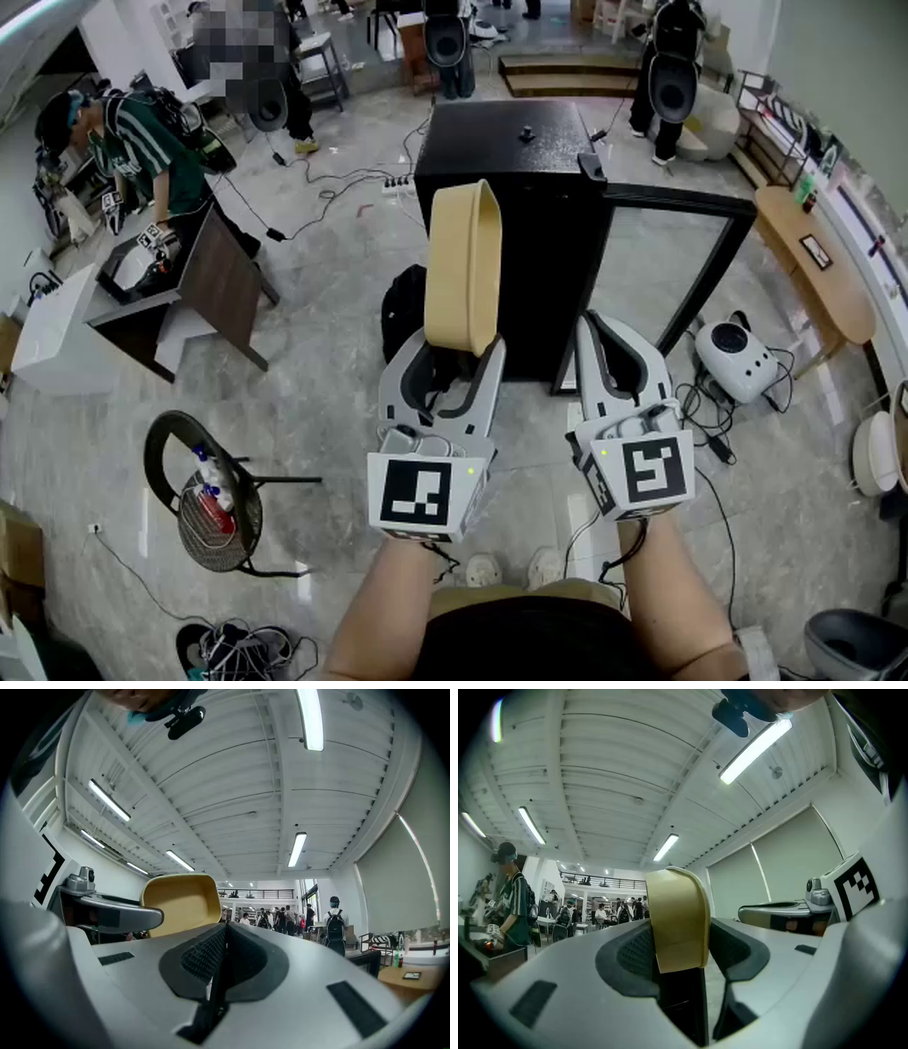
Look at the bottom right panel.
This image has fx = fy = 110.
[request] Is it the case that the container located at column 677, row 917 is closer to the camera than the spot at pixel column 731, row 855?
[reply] Yes
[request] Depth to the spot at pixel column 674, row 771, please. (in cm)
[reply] It's roughly 129.8 centimeters from the lens.
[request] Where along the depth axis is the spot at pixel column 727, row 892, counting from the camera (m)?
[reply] The spot at pixel column 727, row 892 sits about 3.230 meters away.
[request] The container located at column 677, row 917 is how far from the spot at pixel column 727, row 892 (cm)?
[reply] Roughly 355.5 centimeters.
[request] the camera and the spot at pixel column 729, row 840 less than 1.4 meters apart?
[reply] No
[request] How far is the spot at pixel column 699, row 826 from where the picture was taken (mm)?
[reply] 2535 millimeters from the camera.
